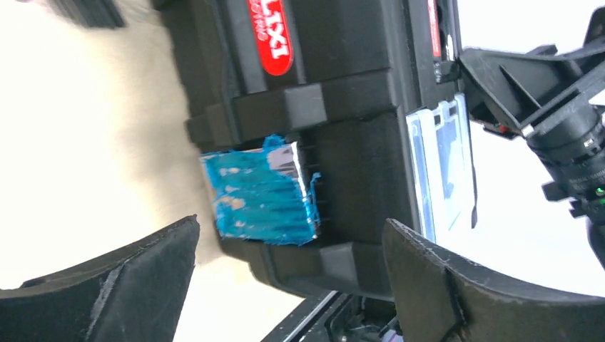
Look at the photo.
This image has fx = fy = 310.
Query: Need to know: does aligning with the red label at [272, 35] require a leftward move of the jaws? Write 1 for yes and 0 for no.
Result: 1
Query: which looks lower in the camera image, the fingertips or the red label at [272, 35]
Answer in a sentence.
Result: In the camera image, the fingertips appear lower than the red label at [272, 35].
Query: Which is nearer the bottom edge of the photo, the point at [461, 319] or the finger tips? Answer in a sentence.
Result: The point at [461, 319] is closer to the bottom edge than the finger tips.
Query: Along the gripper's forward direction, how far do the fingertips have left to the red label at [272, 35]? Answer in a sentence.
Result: Measured along the approach axis, the fingertips are short of the red label at [272, 35] by 9.9 centimetres.
